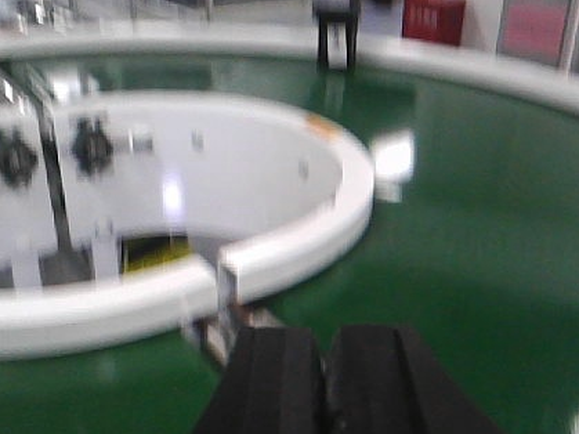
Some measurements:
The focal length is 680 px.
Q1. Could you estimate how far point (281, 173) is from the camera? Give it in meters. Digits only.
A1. 1.019

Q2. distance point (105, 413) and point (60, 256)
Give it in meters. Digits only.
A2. 0.633

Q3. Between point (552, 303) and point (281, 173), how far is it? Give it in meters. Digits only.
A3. 0.479

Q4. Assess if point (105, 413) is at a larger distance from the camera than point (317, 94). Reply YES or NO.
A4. NO

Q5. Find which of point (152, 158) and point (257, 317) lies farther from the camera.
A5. point (152, 158)

